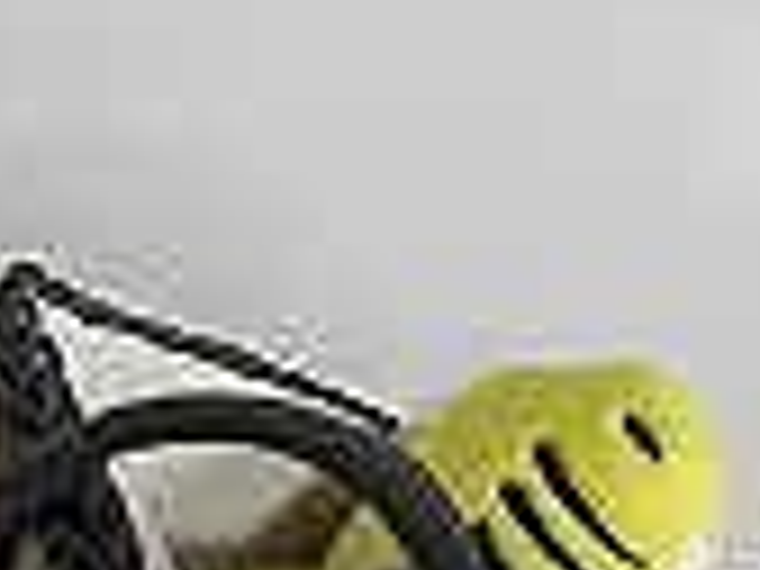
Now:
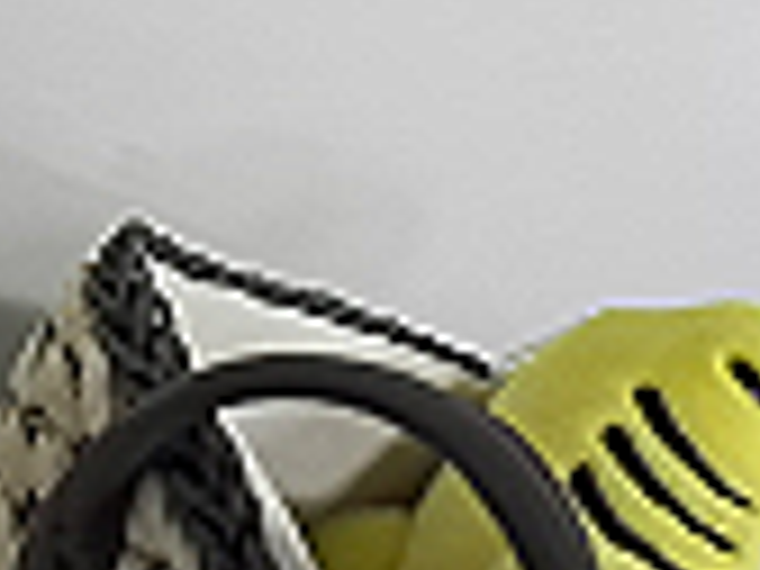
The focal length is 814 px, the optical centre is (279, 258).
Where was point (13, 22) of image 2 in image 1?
out of view
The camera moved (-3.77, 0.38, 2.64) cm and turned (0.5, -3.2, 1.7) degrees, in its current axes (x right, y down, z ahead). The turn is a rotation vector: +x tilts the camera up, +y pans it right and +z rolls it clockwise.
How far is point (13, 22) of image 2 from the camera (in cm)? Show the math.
Same point in image 1: out of view, so can't triangulate
Estimated depth ~ 33.6 cm
